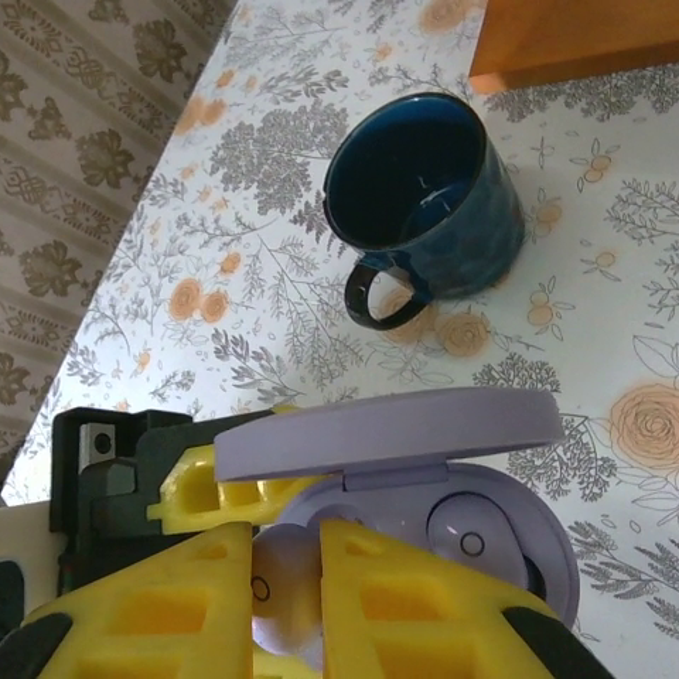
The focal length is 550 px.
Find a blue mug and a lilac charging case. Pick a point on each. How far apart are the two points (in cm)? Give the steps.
Blue mug: pixel (420, 197), depth ≈ 34.6 cm
Lilac charging case: pixel (389, 449), depth ≈ 7.9 cm
Gap in the image plane ≈ 12.8 cm
Depth gap = 34.6 - 7.9 = 26.7 cm
Total distance = √(gap in the image plane² + depth gap²) = √(12.8² + 26.7²) = 29.6 cm
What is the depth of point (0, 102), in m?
0.546
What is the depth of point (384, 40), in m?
0.438
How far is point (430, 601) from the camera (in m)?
0.071
